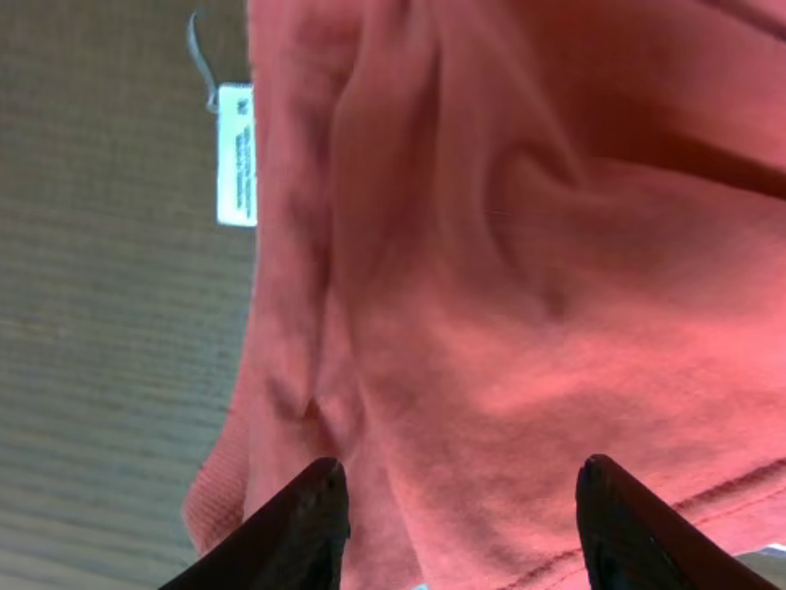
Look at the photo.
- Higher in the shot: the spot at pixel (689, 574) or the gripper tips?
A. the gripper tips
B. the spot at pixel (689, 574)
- A
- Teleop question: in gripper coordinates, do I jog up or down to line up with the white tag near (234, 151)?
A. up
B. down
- A
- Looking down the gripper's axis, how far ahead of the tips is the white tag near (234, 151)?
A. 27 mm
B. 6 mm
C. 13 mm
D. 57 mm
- D
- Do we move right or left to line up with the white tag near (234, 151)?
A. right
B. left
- B
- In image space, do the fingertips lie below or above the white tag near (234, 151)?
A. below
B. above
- A
